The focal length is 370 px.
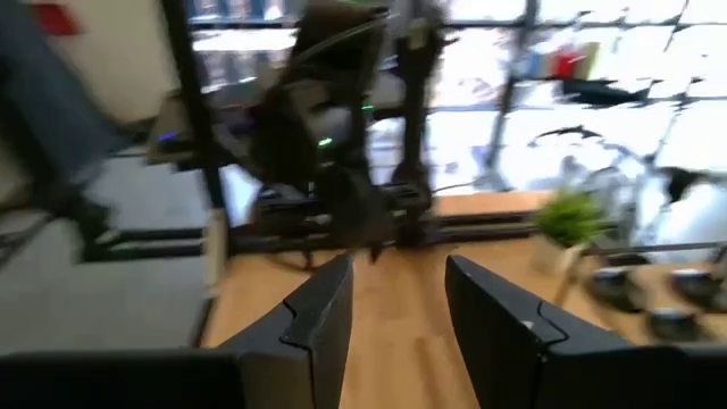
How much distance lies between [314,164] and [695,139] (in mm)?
4342

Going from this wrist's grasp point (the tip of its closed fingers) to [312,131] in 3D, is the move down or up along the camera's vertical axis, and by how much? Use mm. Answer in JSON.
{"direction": "up", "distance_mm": 74}

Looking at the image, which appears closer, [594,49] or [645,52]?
[594,49]

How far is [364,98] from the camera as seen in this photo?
31.6 cm

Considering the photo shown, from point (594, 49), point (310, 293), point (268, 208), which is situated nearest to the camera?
point (310, 293)

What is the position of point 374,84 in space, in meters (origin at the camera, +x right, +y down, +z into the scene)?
(0.003, -0.102, 0.312)

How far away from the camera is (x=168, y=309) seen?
1.672 metres

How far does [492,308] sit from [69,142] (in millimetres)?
3330

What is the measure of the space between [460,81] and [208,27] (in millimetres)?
2447

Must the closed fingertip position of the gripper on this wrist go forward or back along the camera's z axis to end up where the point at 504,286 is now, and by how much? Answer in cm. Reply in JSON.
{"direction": "back", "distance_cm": 2.7}

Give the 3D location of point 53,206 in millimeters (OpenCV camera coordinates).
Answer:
(-539, 2, 617)

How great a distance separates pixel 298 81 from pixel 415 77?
0.295 m

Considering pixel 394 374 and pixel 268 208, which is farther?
pixel 394 374

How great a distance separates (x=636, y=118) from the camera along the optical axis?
333.3cm

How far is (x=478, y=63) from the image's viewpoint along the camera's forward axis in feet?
11.967

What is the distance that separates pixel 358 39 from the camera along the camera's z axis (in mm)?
303

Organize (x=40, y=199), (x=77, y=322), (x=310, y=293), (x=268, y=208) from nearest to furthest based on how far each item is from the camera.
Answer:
(x=310, y=293), (x=268, y=208), (x=40, y=199), (x=77, y=322)

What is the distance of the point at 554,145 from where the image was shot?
3.297m

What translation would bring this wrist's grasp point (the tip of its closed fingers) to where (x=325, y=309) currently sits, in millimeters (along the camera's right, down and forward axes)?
(-19, 1, -39)

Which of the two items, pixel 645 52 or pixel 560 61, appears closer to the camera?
pixel 560 61

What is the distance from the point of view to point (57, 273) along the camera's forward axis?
1866 millimetres

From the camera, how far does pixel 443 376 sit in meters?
0.518

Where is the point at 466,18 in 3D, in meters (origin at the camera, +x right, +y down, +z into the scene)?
(0.908, -1.763, 3.454)

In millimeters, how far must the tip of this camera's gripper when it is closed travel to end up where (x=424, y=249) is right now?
660

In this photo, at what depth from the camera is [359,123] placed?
1.078 feet

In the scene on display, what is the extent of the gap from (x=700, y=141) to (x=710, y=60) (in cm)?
80.1

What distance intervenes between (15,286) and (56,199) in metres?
1.727
